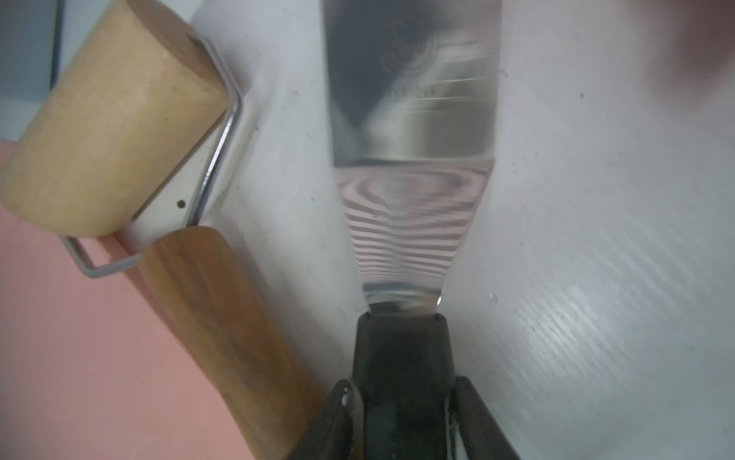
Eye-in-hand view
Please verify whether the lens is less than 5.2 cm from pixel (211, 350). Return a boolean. False
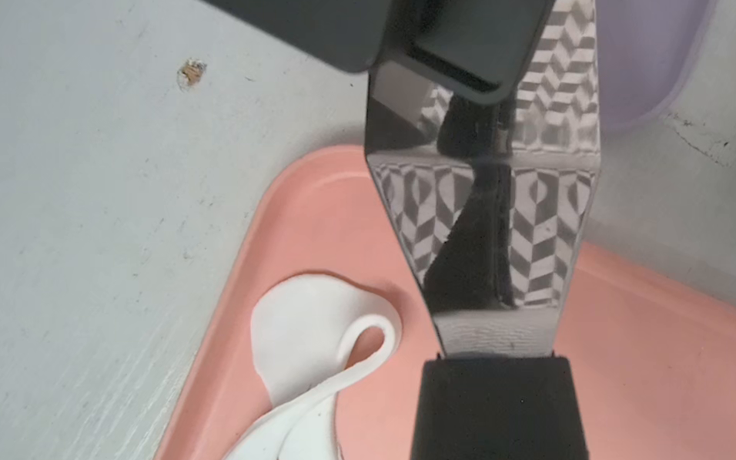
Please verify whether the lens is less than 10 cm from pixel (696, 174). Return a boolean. False
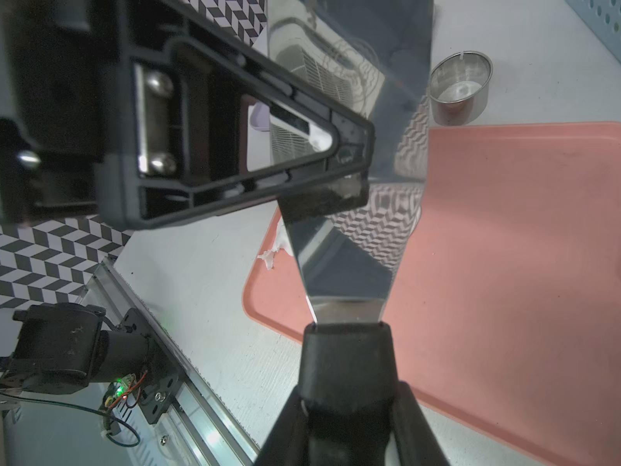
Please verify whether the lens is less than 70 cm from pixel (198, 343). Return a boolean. True
